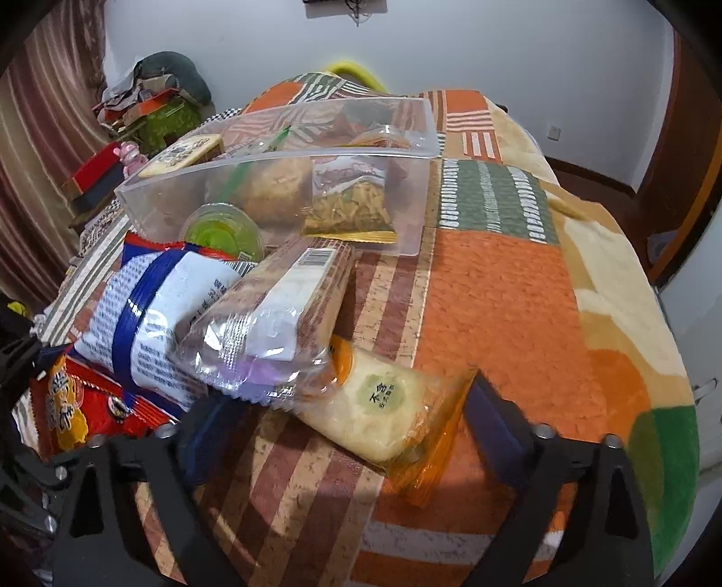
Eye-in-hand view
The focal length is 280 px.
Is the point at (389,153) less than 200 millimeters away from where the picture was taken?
yep

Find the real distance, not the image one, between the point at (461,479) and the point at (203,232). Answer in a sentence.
The Euclidean distance from the point at (461,479) to the point at (203,232) measures 176 millimeters.

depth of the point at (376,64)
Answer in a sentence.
The range from the camera to the point at (376,64) is 1082 millimeters.

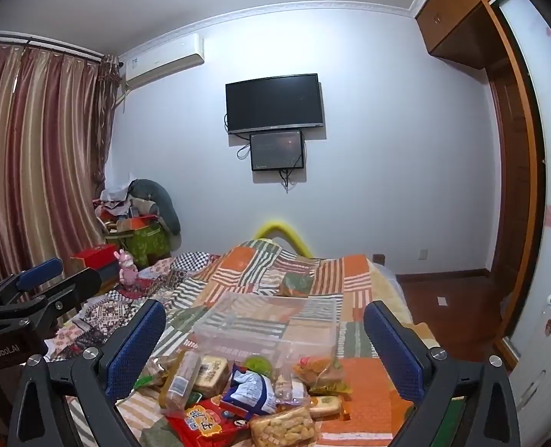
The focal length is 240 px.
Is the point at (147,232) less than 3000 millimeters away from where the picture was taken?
yep

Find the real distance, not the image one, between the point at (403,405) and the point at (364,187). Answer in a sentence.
The Euclidean distance from the point at (403,405) to the point at (364,187) measures 1657 millimeters.

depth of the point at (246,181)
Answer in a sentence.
The range from the camera to the point at (246,181) is 1848 millimeters.

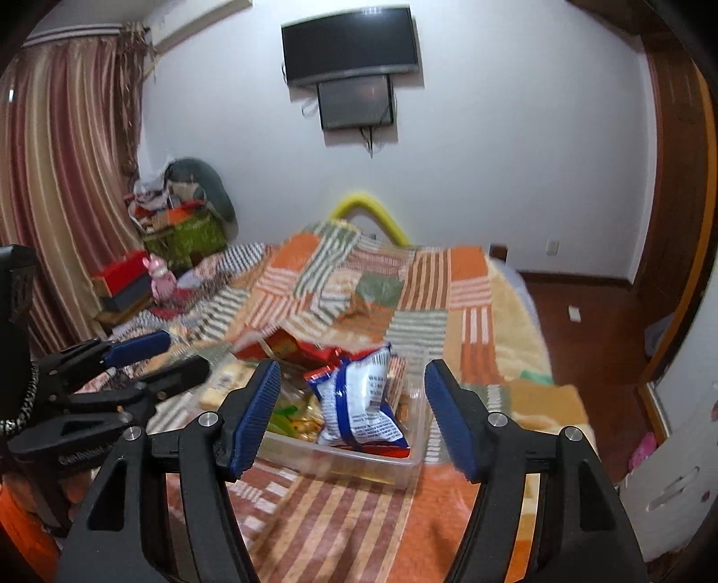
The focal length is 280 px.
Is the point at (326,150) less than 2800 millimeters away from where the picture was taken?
yep

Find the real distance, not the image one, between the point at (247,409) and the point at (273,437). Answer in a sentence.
The Euclidean distance from the point at (247,409) to the point at (273,437) measures 174 millimeters.

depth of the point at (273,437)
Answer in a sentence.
The range from the camera to the point at (273,437) is 226 millimeters.

